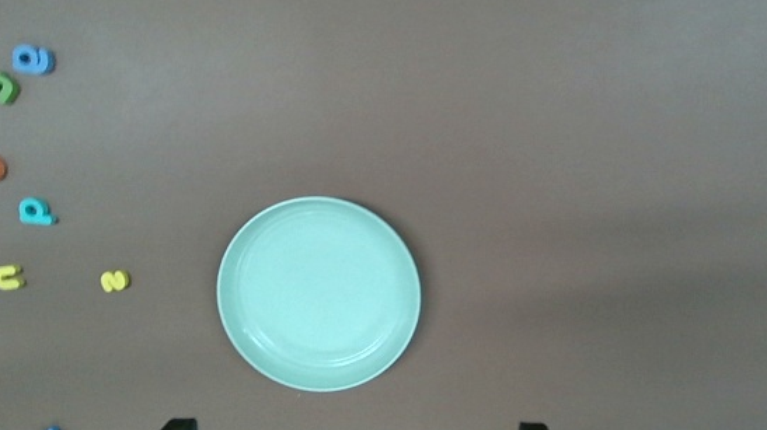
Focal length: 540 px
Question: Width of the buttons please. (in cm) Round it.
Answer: No buttons in this image

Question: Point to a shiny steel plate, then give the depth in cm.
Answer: Shiny steel plate not found

Question: Give a pixel on a green plate, and its distance along the optical axis in cm.
Answer: (318, 293), 55 cm

